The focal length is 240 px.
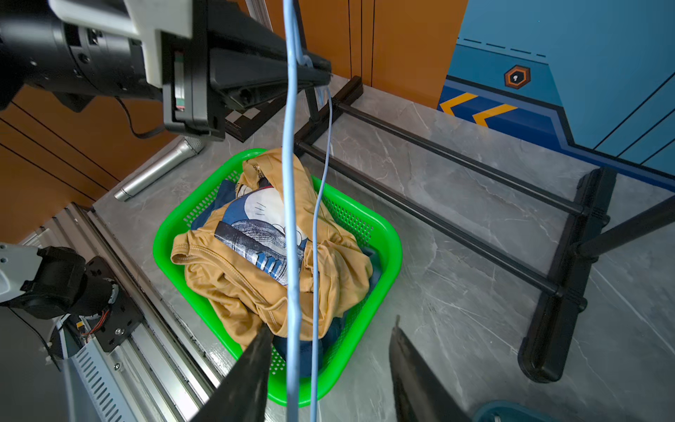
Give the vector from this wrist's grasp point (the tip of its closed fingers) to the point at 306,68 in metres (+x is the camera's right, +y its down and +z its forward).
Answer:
(-0.017, -0.139, 0.068)

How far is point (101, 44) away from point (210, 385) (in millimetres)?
443

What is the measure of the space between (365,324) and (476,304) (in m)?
0.212

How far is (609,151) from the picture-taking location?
0.474m

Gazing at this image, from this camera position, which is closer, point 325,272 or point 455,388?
point 325,272

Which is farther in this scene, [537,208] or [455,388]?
[537,208]

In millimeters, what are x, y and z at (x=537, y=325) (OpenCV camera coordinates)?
(301, 162, 343)

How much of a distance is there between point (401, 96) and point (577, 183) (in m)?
0.432

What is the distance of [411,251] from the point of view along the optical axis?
0.439m

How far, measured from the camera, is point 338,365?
11.11 inches

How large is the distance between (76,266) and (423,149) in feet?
2.260

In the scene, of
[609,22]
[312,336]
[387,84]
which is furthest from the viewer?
[387,84]

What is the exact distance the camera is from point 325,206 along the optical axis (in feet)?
1.421

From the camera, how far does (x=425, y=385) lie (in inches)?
2.61

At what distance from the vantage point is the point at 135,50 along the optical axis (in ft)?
0.472

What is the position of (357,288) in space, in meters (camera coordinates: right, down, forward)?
(0.036, 0.105, 0.321)

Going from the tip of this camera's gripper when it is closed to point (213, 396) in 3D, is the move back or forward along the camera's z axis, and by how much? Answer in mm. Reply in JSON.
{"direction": "back", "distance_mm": 33}

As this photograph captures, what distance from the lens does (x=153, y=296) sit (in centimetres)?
47.0

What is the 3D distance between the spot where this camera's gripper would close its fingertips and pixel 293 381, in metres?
0.024

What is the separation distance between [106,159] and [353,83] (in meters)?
0.684

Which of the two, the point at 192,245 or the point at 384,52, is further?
the point at 384,52

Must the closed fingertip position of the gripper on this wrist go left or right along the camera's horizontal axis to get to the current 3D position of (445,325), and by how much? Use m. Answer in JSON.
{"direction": "right", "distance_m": 0.183}

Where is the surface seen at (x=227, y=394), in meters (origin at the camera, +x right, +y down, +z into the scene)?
(-0.028, 0.047, 0.064)

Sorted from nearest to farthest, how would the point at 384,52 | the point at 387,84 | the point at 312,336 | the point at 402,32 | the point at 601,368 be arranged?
1. the point at 312,336
2. the point at 601,368
3. the point at 402,32
4. the point at 384,52
5. the point at 387,84

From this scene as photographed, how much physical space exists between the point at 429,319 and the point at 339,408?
0.183 metres

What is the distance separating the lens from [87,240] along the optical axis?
539mm

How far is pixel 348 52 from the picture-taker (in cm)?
67.9
